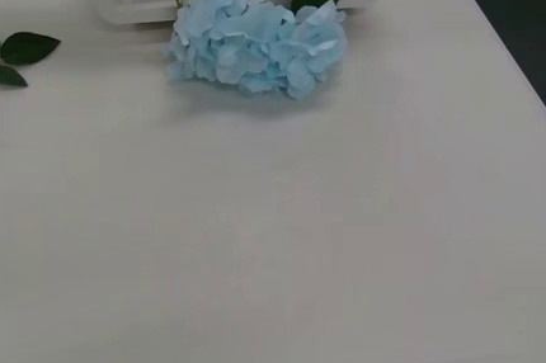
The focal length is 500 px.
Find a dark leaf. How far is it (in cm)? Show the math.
Pixel: (19, 48)
Edge pixels: (1, 48), (55, 48)
Apparent size = 55 - 1 = 54 px
Real size ≈ 6.4 cm
Depth = focal length * real size / apparent size = 500 * 6.4 / 54 = 59.3 cm
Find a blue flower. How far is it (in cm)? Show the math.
Pixel: (219, 31)
Edge pixels: (178, 16), (330, 65)
Apparent size = sqrt((330 - 178)^2 + (65 - 16)^2) = 160 px
Real size ≈ 17.9 cm
Depth = focal length * real size / apparent size = 500 * 17.9 / 160 = 55.9 cm
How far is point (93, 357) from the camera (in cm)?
41.7
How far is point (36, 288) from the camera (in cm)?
45.2
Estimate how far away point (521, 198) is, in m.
0.505
